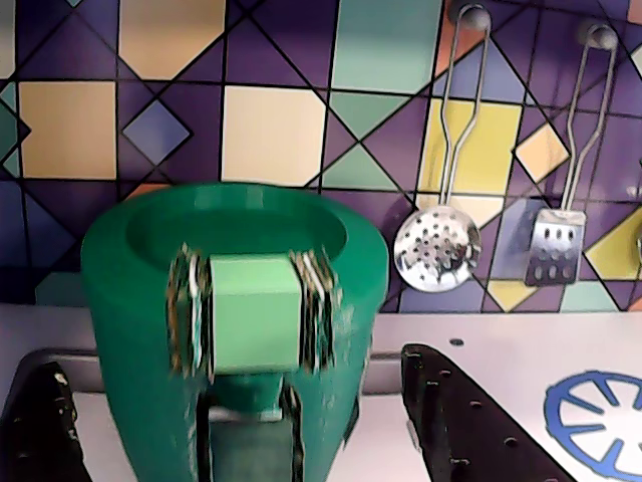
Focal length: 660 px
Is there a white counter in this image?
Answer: Yes.
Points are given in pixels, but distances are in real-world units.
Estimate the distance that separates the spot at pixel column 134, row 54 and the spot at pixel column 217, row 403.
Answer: About 19.8 cm.
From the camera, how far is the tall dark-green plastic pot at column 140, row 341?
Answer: About 16.8 cm.
